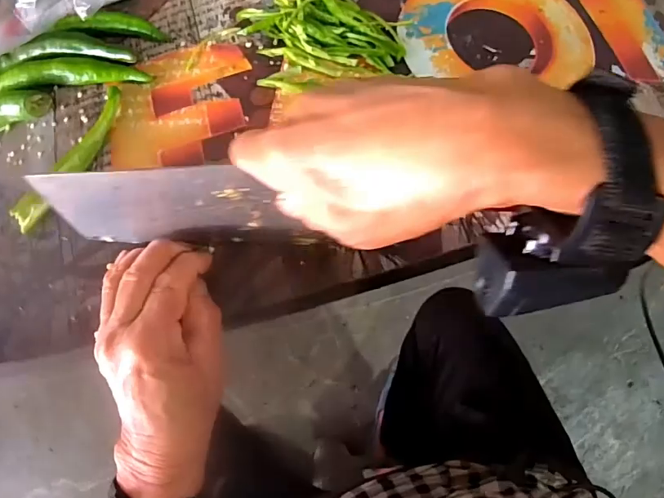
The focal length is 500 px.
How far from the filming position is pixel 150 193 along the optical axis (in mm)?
241

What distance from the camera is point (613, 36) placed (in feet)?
1.067

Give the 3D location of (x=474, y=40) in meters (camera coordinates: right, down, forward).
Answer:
(0.108, -0.148, 0.333)

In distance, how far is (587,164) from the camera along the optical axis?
14.6 cm

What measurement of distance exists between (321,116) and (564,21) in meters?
0.268

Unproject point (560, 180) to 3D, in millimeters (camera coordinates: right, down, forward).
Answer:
(74, -20, 148)

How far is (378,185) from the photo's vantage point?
0.172 meters

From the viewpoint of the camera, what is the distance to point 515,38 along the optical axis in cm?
32.9

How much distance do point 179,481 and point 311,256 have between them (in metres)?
0.151

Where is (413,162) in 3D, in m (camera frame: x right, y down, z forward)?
(0.027, -0.028, 0.162)

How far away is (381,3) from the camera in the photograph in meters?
0.344

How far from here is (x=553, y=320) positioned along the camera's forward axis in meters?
0.961

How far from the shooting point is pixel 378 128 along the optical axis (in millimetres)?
169

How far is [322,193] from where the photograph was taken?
0.613 ft
